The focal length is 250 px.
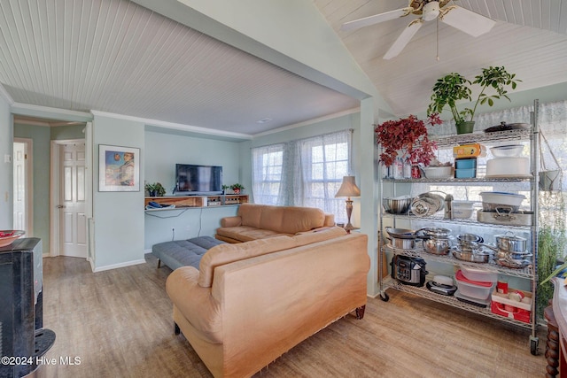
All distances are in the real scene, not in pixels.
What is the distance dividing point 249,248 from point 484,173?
2.68m

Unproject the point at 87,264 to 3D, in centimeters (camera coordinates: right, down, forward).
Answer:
(-328, 126, 411)

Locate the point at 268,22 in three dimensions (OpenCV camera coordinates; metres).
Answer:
(-0.11, -1.22, 1.80)

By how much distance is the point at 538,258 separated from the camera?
209 centimetres

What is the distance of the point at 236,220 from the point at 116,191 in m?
2.19

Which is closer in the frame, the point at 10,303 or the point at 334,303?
the point at 10,303

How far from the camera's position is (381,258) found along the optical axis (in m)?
2.87

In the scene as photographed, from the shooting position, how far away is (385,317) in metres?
2.43

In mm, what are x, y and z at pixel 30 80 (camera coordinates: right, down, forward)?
(-2782, -1199, 2703)

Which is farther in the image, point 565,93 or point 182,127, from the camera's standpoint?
point 182,127

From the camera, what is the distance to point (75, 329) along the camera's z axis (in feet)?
7.26

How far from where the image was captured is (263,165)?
17.8ft

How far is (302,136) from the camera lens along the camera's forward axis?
4.67m

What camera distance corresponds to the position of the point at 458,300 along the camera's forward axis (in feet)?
7.81

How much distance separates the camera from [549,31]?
1.92m

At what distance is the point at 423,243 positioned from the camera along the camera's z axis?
2592 millimetres

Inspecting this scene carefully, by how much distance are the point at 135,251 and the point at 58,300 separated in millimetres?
1351

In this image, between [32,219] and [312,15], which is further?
[32,219]

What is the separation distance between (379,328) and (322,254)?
3.18 feet

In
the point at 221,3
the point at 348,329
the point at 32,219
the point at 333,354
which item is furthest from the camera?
the point at 32,219

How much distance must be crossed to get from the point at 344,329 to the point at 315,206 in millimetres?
2424

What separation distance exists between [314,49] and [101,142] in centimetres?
351

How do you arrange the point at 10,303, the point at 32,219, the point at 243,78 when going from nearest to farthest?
the point at 10,303
the point at 243,78
the point at 32,219
